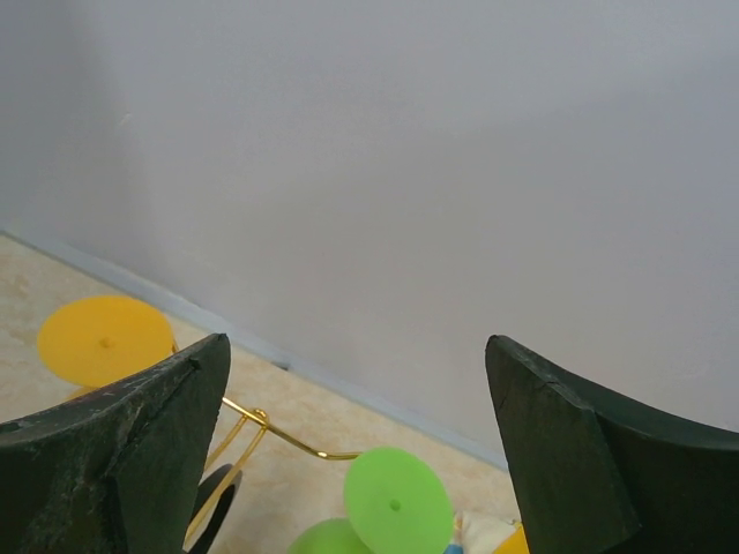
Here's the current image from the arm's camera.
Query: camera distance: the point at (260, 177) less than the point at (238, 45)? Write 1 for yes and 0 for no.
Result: 0
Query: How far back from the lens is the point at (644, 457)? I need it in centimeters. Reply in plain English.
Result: Its depth is about 6.6 centimetres.
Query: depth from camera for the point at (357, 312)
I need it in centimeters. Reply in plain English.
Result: I'd estimate 61.6 centimetres.
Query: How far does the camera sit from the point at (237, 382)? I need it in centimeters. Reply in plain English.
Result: Depth: 61.3 centimetres.
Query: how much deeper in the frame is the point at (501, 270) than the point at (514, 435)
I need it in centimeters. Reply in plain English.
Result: Close to 40.8 centimetres.
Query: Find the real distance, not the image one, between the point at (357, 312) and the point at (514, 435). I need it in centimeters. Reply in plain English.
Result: Somewhere around 49.7 centimetres.
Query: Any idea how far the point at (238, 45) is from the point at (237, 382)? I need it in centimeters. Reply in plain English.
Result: My estimate is 41.4 centimetres.
